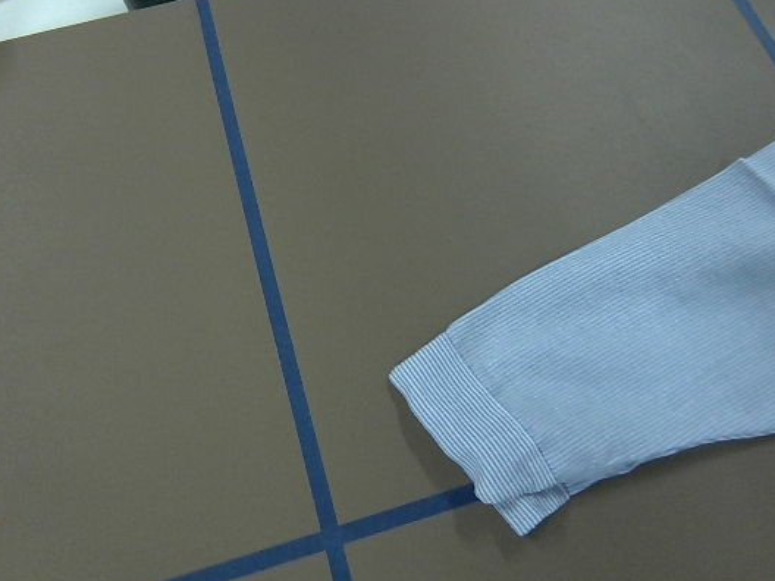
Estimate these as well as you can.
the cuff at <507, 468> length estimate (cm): 11.4
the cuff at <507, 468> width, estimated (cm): 4.0
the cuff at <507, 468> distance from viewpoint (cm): 37.4
